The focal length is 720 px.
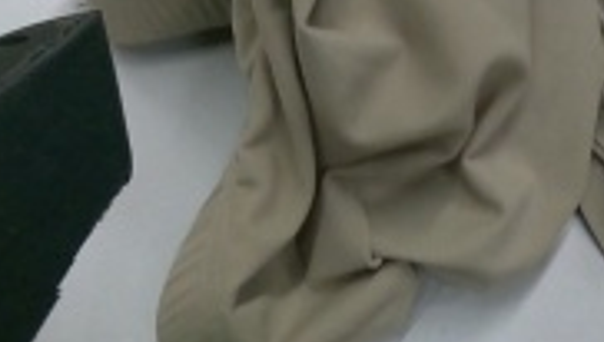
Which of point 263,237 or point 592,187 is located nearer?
point 263,237

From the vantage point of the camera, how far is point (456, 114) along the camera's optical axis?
0.616 ft

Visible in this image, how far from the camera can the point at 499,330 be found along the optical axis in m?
0.231

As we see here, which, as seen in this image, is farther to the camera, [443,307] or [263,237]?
[443,307]

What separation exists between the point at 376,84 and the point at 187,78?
94 millimetres

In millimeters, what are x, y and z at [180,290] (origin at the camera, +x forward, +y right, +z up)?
(199, -30, -30)

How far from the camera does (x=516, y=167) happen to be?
218mm

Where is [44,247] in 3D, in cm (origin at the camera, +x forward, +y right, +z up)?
(7.9, -2.5, -0.7)

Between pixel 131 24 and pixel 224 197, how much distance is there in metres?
0.082

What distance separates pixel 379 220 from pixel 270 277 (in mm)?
34

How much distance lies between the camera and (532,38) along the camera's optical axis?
8.34 inches

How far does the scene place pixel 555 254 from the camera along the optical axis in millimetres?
243

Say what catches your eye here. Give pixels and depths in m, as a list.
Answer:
- cloth [433, 54]: 0.191 m

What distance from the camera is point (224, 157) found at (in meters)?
0.251

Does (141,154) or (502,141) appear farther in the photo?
(141,154)

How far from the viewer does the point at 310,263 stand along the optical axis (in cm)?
21.6

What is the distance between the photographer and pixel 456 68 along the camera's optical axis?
188 millimetres

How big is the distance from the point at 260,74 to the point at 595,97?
108 mm
